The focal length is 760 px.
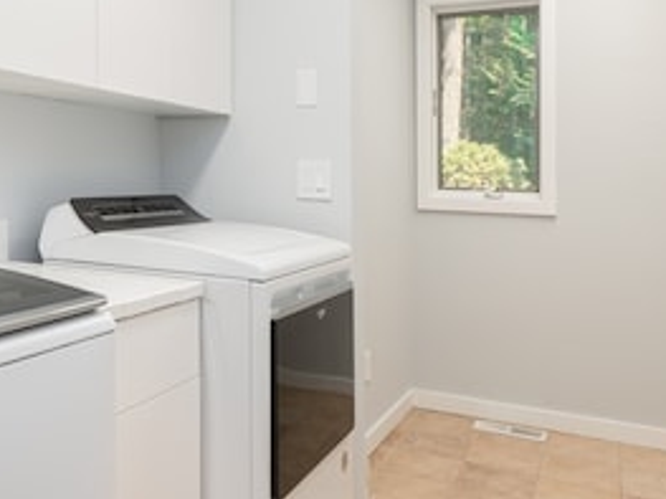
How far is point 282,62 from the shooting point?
2.45 meters

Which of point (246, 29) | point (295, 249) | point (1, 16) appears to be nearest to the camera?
point (1, 16)

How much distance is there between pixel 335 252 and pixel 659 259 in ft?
7.12

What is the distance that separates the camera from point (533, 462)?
345 cm

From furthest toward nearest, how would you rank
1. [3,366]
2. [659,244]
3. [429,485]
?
1. [659,244]
2. [429,485]
3. [3,366]

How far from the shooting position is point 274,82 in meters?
2.46

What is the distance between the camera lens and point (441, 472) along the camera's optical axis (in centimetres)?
327

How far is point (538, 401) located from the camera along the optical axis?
156 inches

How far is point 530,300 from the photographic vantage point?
13.1 ft

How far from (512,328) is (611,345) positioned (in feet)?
1.49

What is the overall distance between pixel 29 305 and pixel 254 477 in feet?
2.91

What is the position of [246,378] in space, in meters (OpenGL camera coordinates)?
(-0.20, -0.30, -1.70)

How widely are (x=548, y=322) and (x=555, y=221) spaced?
0.49 m

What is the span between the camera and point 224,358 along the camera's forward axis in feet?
5.60

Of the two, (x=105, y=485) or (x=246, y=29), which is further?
(x=246, y=29)

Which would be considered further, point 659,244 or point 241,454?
point 659,244

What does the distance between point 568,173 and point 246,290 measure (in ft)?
8.54

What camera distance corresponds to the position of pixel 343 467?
7.32 ft

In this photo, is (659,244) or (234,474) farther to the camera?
(659,244)

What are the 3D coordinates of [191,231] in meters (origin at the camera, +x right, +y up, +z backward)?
(-0.40, 0.04, -2.07)

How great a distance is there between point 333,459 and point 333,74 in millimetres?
1145

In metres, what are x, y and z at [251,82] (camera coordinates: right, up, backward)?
(-0.27, 0.52, -2.48)

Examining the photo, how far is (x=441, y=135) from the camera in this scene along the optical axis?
4236 mm
